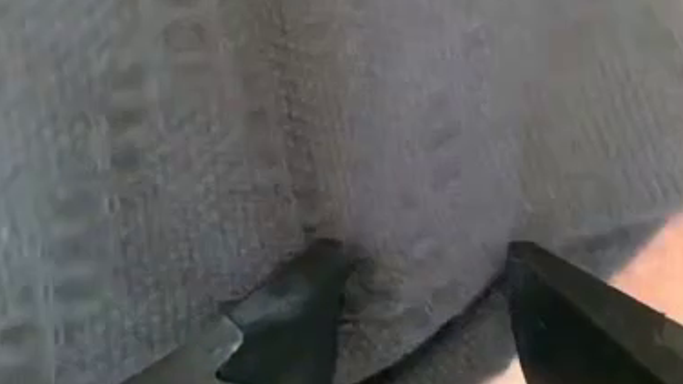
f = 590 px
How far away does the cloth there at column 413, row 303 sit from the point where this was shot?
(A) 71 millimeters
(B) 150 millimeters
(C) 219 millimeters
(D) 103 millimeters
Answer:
(D)
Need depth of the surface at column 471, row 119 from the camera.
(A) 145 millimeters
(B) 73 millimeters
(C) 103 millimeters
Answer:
(C)
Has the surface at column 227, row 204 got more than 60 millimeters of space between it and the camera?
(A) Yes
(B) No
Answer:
(A)
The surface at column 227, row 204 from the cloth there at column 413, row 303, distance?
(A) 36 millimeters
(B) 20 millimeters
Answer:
(A)
